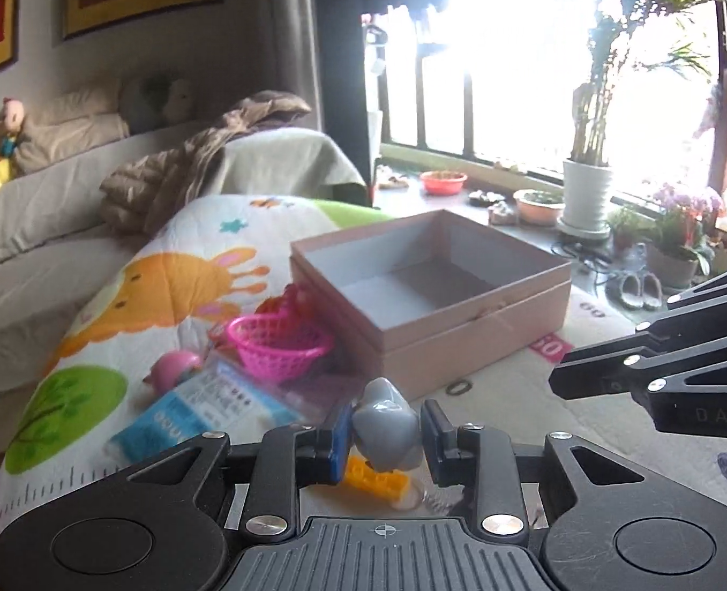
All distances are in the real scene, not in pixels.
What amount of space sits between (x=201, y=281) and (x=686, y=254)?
70.74 inches

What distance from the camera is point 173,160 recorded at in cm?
101.2

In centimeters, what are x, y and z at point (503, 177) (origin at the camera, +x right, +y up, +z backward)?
(98.5, 84.8, -265.1)

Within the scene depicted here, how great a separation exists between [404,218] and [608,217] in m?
1.887

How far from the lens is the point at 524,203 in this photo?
212.1cm

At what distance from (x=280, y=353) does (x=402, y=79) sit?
12.734ft

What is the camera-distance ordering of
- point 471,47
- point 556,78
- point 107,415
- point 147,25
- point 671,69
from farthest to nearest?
point 471,47
point 556,78
point 671,69
point 147,25
point 107,415

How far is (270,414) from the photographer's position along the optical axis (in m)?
0.235

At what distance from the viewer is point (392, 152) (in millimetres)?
3800

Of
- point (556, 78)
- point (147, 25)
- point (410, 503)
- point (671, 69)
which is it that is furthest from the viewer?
point (556, 78)

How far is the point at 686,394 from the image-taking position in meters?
0.087

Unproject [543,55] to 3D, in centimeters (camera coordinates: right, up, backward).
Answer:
(113.0, 156.3, -205.3)

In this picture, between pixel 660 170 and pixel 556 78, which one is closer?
pixel 660 170

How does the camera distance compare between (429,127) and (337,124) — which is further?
(429,127)

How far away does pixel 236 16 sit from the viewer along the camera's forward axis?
1.276m

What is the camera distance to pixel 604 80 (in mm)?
1528

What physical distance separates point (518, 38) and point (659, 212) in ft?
5.122

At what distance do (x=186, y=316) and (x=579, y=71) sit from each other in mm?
2485

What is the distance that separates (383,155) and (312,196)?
331.3 cm

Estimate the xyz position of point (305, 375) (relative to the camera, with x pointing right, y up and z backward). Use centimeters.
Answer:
(-4.3, -5.8, -28.8)

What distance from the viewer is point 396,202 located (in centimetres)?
266.8

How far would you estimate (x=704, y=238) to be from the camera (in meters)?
1.385

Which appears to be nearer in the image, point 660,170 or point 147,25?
point 147,25
